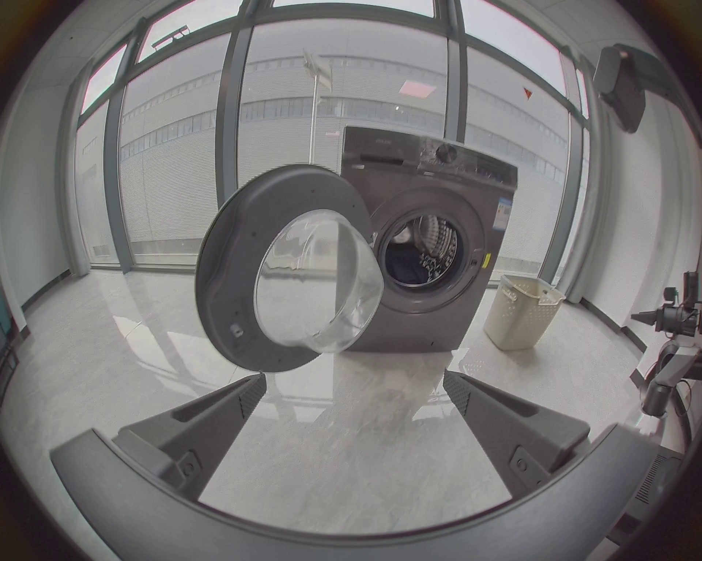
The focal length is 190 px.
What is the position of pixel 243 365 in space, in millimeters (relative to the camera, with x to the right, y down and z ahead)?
(-189, 153, 288)

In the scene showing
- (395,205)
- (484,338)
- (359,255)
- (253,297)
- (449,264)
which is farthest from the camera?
(484,338)

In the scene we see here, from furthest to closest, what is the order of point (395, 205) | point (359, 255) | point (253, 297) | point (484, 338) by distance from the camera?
point (484, 338), point (395, 205), point (359, 255), point (253, 297)

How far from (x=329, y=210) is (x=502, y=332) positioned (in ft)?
3.371

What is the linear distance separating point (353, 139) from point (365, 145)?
0.037m

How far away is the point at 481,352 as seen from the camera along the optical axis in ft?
2.662

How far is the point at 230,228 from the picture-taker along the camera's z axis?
225mm

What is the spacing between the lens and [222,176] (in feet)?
3.140

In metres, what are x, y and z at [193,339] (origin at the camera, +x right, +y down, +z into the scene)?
(-0.768, 0.298, 0.733)

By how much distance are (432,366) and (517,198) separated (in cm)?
150.3

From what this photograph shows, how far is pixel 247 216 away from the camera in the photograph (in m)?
0.224

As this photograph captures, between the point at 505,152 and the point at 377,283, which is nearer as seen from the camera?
the point at 377,283

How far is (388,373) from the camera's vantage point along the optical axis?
71.0cm

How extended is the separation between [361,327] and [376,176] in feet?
1.315

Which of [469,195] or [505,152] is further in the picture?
[505,152]

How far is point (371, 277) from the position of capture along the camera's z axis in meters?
0.425

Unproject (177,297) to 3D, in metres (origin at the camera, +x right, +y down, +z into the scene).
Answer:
(-1.186, 0.129, 1.005)

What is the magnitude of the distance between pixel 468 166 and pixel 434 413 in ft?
2.675

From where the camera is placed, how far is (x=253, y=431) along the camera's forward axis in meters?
0.448

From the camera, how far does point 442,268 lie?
0.706 metres

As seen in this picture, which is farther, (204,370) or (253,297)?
(204,370)

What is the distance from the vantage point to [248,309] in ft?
0.885

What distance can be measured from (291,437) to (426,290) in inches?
26.81
